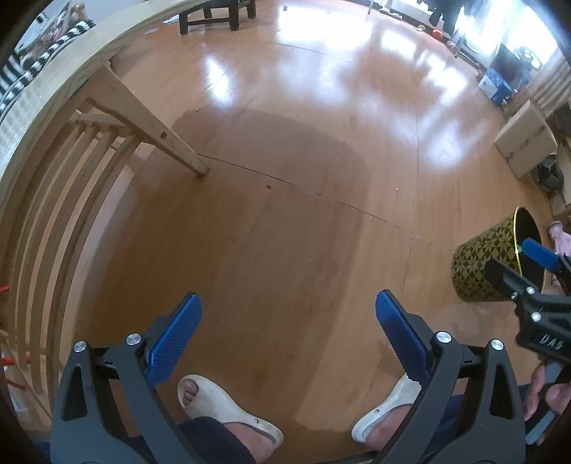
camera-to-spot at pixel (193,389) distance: 340 millimetres.
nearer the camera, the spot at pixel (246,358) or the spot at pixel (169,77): The spot at pixel (246,358).
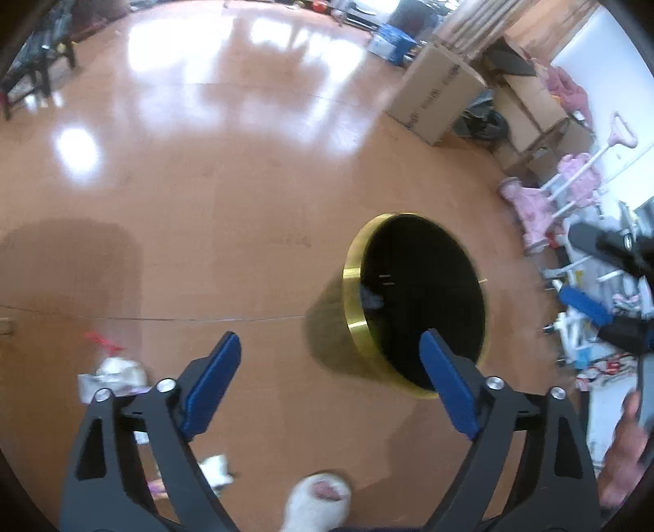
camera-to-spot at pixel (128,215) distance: 407 millimetres.
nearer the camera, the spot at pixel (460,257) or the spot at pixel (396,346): The spot at pixel (460,257).
